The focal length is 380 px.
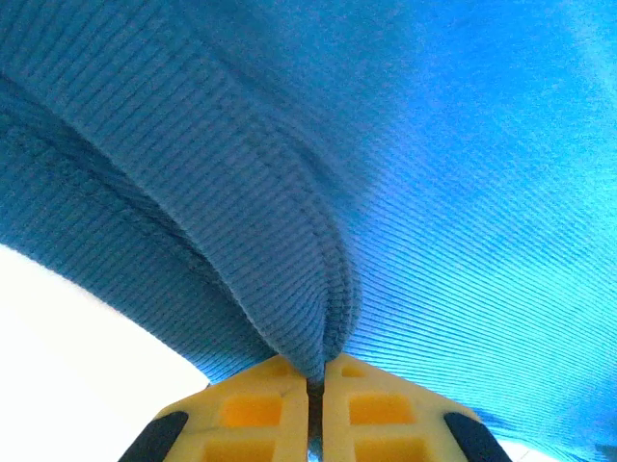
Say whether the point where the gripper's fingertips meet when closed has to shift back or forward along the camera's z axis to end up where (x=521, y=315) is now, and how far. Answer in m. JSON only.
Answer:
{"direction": "forward", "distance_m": 0.038}

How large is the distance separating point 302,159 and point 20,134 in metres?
0.050

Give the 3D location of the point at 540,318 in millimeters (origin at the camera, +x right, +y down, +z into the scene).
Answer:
(84, 31, 136)

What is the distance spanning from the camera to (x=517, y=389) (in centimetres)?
15.4

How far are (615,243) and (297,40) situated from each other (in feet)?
0.422

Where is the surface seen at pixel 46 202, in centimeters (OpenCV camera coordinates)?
(-4.7, -0.6, 6.8)

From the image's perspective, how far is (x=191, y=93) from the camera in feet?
0.208

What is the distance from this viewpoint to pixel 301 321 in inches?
3.17

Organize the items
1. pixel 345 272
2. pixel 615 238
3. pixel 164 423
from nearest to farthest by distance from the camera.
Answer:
pixel 164 423
pixel 345 272
pixel 615 238

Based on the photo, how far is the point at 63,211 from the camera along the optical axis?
0.069 metres

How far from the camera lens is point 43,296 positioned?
0.272 feet

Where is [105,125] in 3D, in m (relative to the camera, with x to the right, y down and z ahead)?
(-0.033, -0.018, 0.062)

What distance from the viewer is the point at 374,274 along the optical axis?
0.321ft

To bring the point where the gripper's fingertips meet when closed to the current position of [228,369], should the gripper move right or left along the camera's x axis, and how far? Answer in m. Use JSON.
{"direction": "left", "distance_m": 0.020}

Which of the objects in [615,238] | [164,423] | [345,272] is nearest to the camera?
[164,423]

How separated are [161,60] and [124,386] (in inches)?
3.37

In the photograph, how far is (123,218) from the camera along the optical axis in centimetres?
7.4

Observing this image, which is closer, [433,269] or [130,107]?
[130,107]

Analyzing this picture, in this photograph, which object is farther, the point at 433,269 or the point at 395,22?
the point at 433,269

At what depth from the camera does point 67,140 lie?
0.068 metres

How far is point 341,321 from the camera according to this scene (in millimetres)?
92

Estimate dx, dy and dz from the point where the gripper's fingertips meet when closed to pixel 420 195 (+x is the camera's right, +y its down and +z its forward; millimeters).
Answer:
(27, -44, 2)

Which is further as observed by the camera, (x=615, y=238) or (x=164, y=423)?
(x=615, y=238)

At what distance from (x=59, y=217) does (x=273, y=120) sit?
0.142ft

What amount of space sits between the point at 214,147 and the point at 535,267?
0.361 feet

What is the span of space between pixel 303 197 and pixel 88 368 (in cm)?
7.2

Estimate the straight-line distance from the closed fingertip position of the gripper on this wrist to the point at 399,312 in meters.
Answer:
0.031
